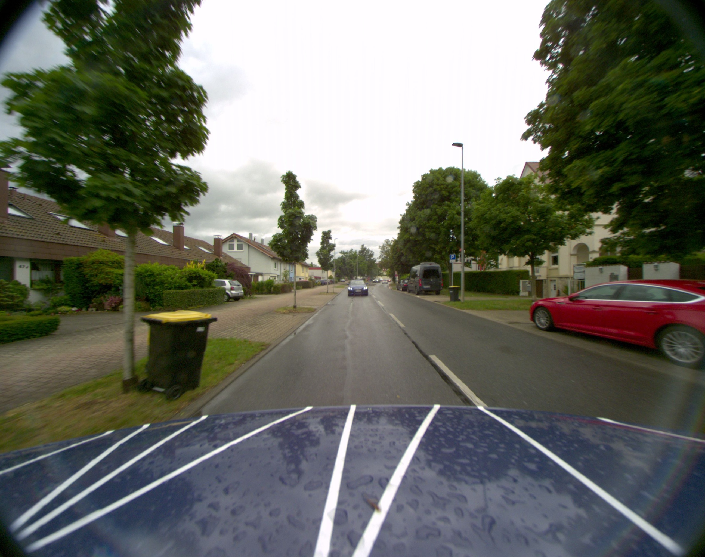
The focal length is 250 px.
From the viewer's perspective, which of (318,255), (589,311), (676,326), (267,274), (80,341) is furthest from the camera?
(267,274)

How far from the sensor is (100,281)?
10.6 metres

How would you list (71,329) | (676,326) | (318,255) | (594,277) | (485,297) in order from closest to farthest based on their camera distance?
(676,326), (71,329), (594,277), (485,297), (318,255)

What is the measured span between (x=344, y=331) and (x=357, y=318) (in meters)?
2.29

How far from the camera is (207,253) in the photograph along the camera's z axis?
25.3 m

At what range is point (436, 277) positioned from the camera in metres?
20.1

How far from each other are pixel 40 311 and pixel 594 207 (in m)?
19.0

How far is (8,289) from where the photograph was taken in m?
9.09

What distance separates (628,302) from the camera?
15.9ft

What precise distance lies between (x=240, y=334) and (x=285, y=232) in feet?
17.8

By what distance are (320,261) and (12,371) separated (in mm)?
21893

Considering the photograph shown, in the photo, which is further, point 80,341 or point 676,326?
point 80,341

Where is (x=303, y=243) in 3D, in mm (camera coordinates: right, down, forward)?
(-2354, -1752, 11623)

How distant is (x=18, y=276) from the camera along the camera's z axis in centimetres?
984

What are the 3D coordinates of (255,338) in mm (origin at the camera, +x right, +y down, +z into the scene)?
(-2747, 1589, 6906)

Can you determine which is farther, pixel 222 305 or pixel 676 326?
pixel 222 305

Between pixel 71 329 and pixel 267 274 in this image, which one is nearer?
pixel 71 329

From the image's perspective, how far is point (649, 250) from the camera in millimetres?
5328

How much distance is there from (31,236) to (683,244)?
70.0 ft

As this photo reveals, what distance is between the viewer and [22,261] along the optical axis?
993 centimetres

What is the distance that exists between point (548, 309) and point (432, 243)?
21177 millimetres

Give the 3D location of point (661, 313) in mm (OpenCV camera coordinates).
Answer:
(5222, 544, 4209)

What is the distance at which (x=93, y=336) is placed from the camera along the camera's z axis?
6739 mm
